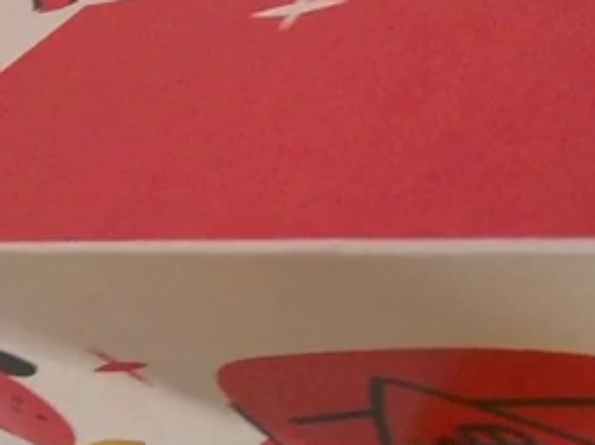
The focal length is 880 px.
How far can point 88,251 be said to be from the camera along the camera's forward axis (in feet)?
0.26

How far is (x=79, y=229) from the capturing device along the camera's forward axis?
0.270ft

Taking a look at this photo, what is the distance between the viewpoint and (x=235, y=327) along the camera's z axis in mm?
81

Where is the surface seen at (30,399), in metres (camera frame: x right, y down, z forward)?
(-0.039, 0.026, 0.125)

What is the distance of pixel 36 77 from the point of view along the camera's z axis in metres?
0.11

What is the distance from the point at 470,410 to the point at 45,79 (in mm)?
65

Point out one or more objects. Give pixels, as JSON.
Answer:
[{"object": "printed wall", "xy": [452, 86]}]

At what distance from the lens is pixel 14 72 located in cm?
11.3

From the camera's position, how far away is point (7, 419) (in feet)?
0.46

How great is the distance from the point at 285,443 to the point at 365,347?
30 mm

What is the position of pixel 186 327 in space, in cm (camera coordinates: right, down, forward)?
(-1.1, 1.0, 8.5)

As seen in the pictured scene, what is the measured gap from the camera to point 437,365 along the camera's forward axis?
0.237 feet

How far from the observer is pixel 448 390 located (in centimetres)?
7.5
